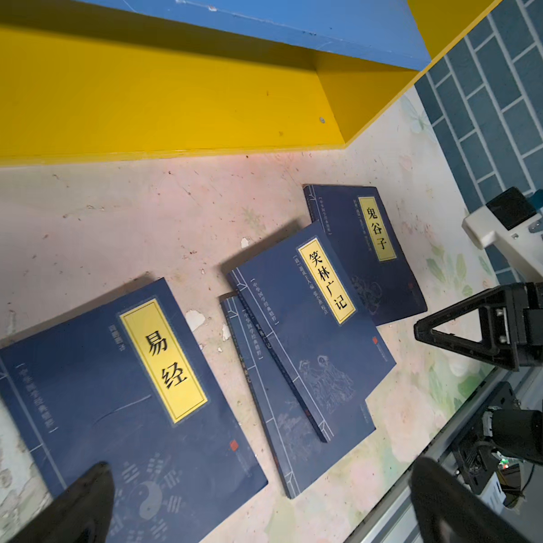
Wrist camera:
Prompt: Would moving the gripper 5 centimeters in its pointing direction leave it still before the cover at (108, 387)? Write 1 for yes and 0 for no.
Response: 1

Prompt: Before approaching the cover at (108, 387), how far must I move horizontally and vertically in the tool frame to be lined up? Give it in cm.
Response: left 11.4, then down 7.2

